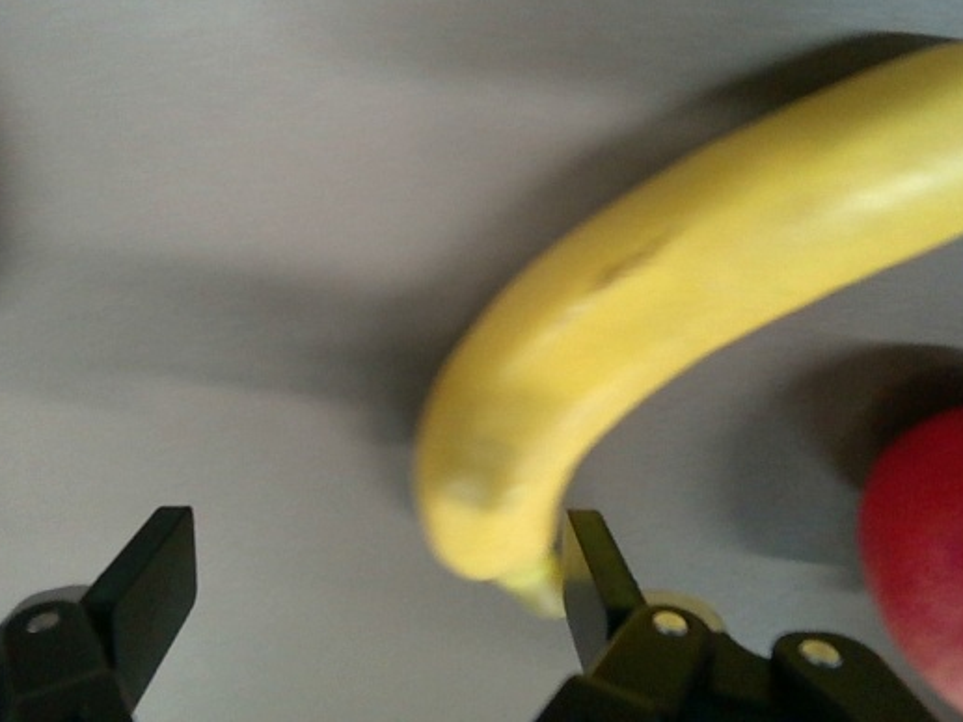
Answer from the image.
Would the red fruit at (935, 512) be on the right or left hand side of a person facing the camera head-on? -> left
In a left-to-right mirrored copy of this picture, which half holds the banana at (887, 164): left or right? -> left
